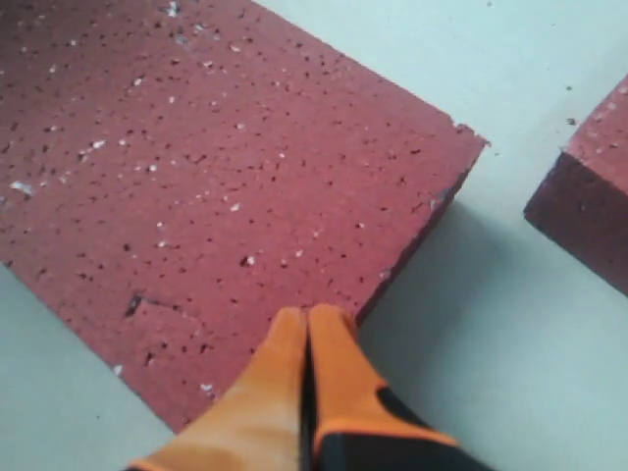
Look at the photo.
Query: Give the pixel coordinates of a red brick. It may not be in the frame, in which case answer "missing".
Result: column 196, row 167
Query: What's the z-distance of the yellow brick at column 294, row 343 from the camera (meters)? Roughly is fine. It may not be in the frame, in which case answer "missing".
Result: missing
